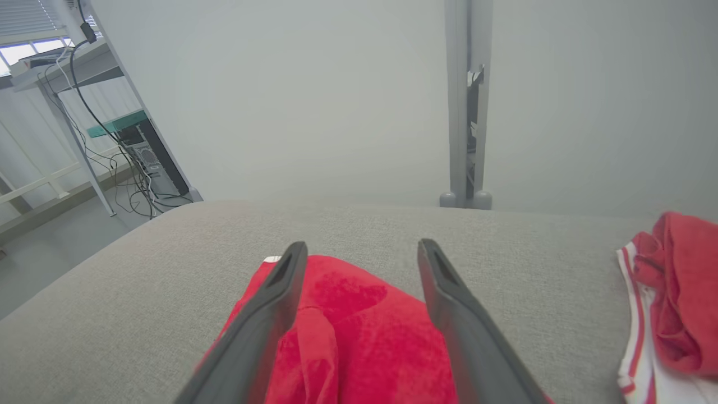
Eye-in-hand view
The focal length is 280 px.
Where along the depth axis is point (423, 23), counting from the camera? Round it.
Roughly 50 cm
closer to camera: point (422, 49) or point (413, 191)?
Point (422, 49)
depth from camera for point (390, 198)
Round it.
Roughly 71 cm
